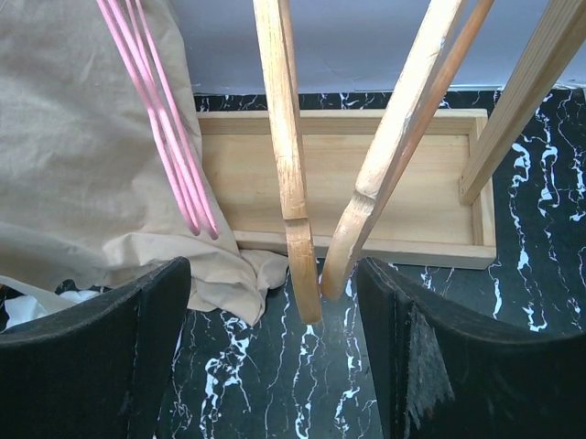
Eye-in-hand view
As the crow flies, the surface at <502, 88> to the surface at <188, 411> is 711 mm.
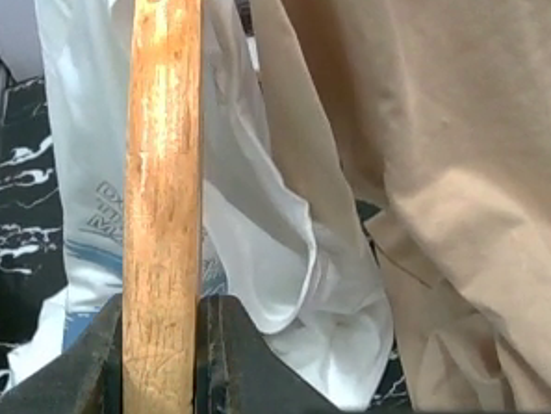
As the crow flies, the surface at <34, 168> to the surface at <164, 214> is 597 mm.
